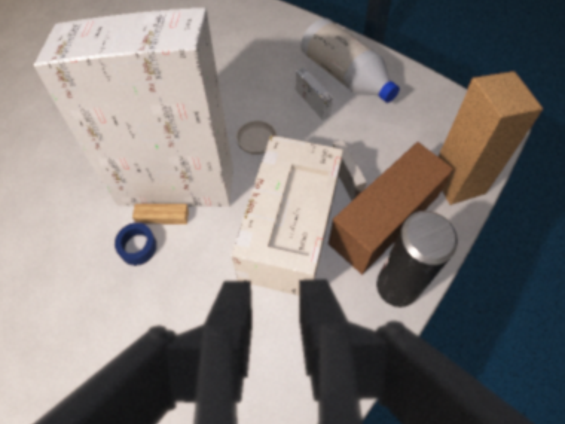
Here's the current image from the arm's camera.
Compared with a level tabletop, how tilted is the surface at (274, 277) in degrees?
roughly 90°
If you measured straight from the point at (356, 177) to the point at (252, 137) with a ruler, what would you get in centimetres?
roughly 16.0 cm
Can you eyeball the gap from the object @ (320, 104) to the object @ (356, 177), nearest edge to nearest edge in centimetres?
roughly 6.8 cm
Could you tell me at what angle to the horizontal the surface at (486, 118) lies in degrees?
roughly 90°
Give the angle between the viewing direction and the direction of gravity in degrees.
roughly 29°
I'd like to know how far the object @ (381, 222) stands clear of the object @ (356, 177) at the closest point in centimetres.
roughly 1.2 cm
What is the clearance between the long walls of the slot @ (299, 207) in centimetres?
roughly 4.2 cm
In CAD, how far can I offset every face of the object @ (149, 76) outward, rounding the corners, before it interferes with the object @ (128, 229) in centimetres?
roughly 3.3 cm
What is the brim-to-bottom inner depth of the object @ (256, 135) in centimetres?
roughly 1.0 cm
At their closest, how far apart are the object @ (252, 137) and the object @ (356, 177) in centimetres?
roughly 7.5 cm
